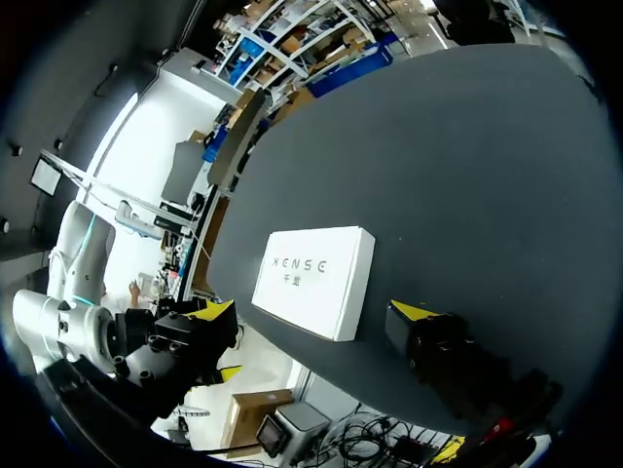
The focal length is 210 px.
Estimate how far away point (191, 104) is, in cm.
261.0
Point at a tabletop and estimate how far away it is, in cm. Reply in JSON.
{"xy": [467, 146], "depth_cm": 20.4}
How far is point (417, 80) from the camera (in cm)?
30.1
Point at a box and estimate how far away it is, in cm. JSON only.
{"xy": [316, 279], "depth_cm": 25.6}
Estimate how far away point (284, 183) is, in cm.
50.7
